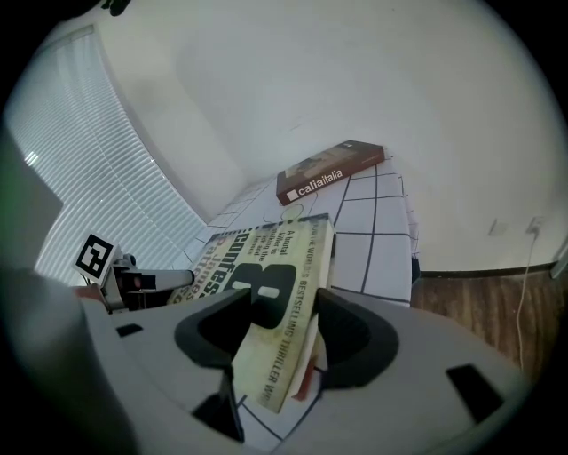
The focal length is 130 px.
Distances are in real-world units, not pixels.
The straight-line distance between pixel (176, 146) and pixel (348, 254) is 0.666m.
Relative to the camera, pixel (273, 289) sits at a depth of 0.105m.
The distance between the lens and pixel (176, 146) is 0.401m.
